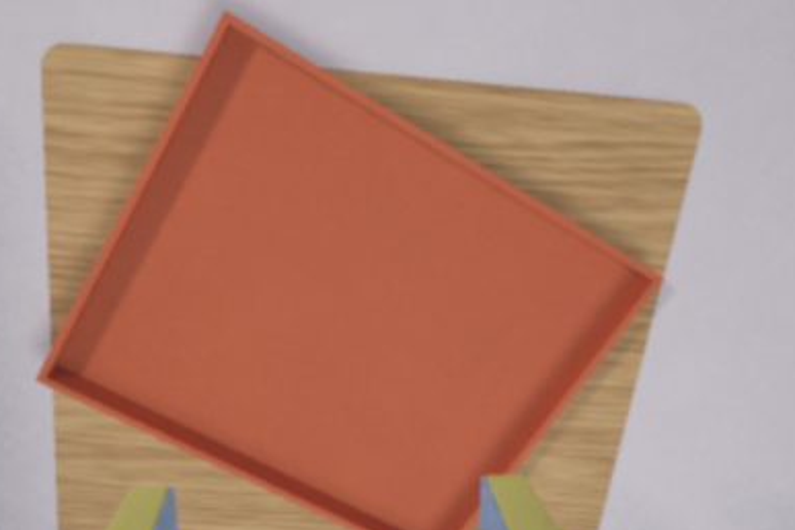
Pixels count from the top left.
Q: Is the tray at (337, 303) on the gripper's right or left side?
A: The lateral correction needed for the tray at (337, 303) is to the right.
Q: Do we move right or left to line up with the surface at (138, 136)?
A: With the gripper as reference, the surface at (138, 136) sits to the left.
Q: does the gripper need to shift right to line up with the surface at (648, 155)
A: Yes.
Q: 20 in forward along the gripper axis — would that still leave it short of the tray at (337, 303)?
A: No.
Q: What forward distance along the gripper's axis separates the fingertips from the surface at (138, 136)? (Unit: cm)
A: Projected onto the approach axis, the distance from the fingertips to the surface at (138, 136) comes to 25.4 cm.
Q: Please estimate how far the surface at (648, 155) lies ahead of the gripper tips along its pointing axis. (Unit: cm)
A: In the pointing direction, the distance still to close between the jaws and the surface at (648, 155) is 25.5 cm.
